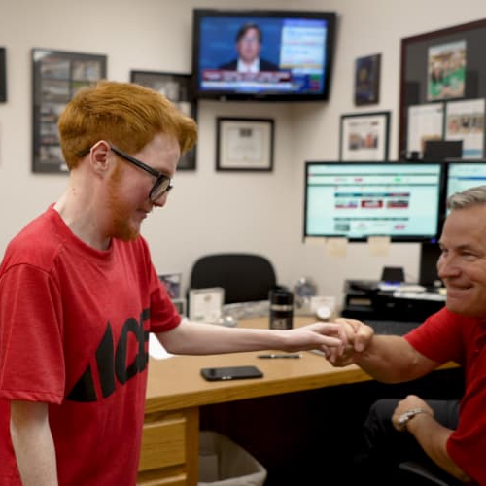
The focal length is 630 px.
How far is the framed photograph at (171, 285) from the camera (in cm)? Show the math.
Edge pixels: (172, 273), (172, 300)
Physical size ≈ 13.4 cm
Size in the image = 300 - 273 = 27 px
Distance from the camera = focal length * physical size / size in the image = 630 * 13.4 / 27 = 312.7 cm
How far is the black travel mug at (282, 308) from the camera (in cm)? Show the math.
Edge pixels: (281, 287), (280, 329)
Physical size ≈ 15.8 cm
Size in the image = sqrt((281 - 280)^2 + (329 - 287)^2) = 42 px
Distance from the camera = focal length * physical size / size in the image = 630 * 15.8 / 42 = 237.0 cm
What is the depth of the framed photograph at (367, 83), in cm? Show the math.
Edge pixels: (368, 55), (366, 105)
Physical size ≈ 29.4 cm
Size in the image = sqrt((368 - 366)^2 + (105 - 55)^2) = 50 px
Distance from the camera = focal length * physical size / size in the image = 630 * 29.4 / 50 = 370.4 cm
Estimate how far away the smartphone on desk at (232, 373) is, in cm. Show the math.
Edge pixels: (200, 375), (261, 371)
Physical size ≈ 18.8 cm
Size in the image = sqrt((261 - 200)^2 + (375 - 371)^2) = 61 px
Distance from the camera = focal length * physical size / size in the image = 630 * 18.8 / 61 = 194.2 cm
